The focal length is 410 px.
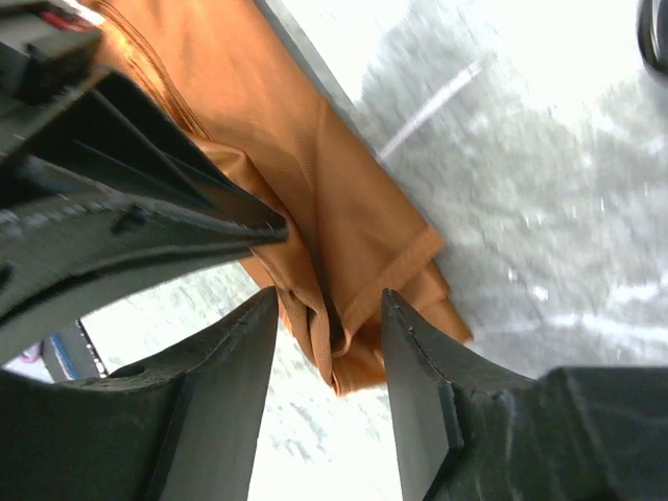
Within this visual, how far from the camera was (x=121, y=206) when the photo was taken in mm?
85

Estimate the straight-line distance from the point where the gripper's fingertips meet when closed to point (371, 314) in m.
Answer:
0.035

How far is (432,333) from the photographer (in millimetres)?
100

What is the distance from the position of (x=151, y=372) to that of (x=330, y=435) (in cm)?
17.4

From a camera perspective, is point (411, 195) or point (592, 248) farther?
point (411, 195)

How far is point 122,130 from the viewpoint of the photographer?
0.115 m

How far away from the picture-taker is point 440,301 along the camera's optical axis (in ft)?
0.543

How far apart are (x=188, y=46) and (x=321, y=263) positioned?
12.7 cm

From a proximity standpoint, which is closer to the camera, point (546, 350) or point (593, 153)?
point (593, 153)

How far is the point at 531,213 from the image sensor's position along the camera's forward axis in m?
0.143

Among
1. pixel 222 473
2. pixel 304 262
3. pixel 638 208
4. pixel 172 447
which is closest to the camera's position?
pixel 172 447

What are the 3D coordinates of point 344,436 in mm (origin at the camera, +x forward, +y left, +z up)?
(221, -2, -102)

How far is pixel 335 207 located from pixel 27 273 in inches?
4.64

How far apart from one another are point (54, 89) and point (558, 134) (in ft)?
0.468

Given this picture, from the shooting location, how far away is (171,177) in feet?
0.412

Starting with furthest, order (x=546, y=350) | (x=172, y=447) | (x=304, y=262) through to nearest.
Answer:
1. (x=304, y=262)
2. (x=546, y=350)
3. (x=172, y=447)

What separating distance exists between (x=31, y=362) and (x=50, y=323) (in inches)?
19.30

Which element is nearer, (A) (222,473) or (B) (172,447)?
(B) (172,447)

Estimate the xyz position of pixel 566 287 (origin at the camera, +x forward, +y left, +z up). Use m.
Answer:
(0.142, -0.078, -0.014)

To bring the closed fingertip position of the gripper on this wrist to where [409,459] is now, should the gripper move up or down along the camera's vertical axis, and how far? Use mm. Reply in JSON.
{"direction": "down", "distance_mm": 24}

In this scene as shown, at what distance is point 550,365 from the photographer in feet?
0.495

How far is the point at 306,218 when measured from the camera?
7.56 inches

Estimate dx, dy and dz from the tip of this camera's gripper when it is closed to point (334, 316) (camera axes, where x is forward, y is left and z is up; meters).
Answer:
(0.040, -0.002, -0.013)

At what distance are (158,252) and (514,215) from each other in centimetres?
11.7

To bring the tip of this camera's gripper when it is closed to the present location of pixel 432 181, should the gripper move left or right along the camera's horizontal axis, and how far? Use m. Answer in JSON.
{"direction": "right", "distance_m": 0.041}

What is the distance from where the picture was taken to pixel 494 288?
15.6 centimetres

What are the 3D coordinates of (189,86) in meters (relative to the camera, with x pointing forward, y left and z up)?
(0.209, 0.078, 0.083)
